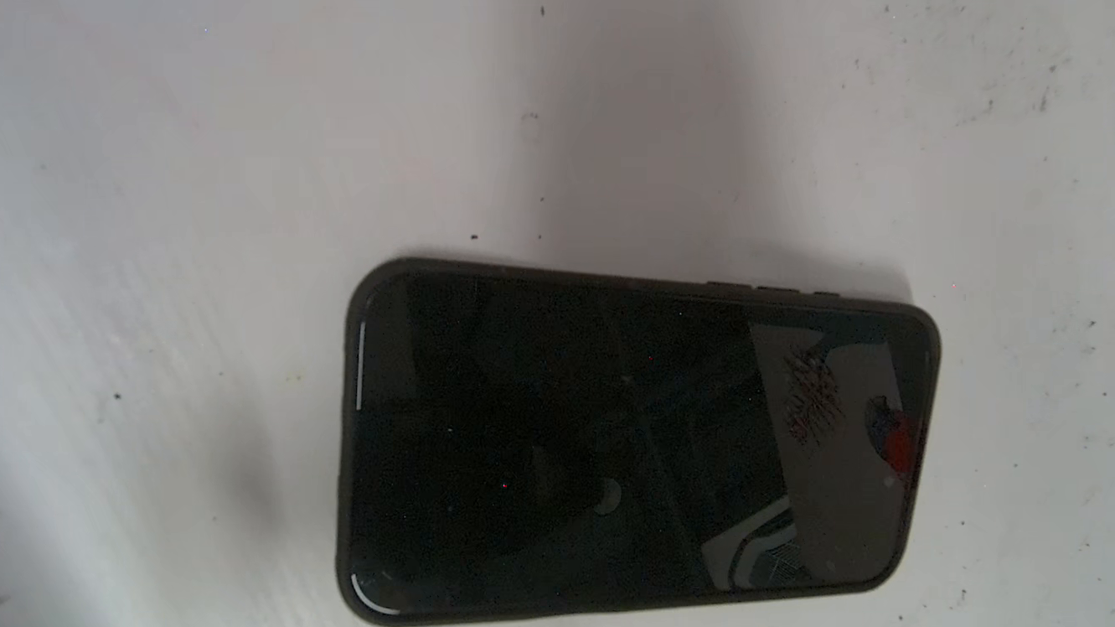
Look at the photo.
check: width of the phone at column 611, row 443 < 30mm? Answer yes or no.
no
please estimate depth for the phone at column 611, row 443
I'd say 13.0cm.
